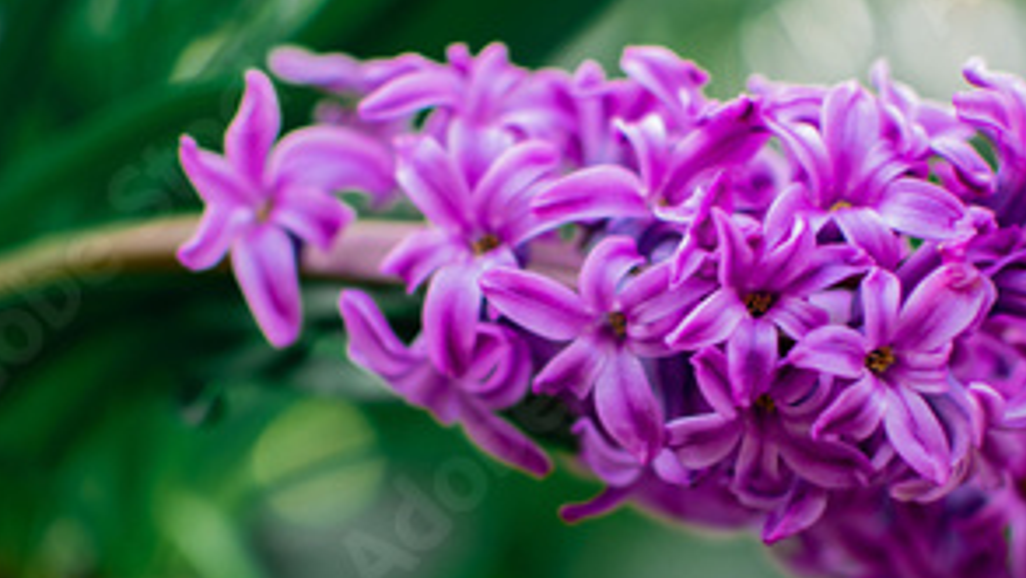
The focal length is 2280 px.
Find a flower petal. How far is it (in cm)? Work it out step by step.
Location: (271, 285)
Edges: (260, 232), (285, 345)
Apparent size = √((285 - 260)² + (345 - 232)²) = 116 px
Actual size ≈ 1.3 cm
Distance = focal length · actual size / apparent size = 2280 · 1.3 / 116 = 25.6 cm
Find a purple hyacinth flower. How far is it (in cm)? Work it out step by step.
Location: (274, 201)
Edges: (264, 334), (271, 82)
Apparent size = √((271 - 264)² + (334 - 82)²) = 252 px
Actual size ≈ 2.9 cm
Distance = focal length · actual size / apparent size = 2280 · 2.9 / 252 = 26.2 cm
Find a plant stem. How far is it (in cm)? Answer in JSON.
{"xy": [141, 257], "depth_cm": 27.3}
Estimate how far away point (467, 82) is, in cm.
26.9
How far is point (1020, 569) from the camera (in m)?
0.263
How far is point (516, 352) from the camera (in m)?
0.252
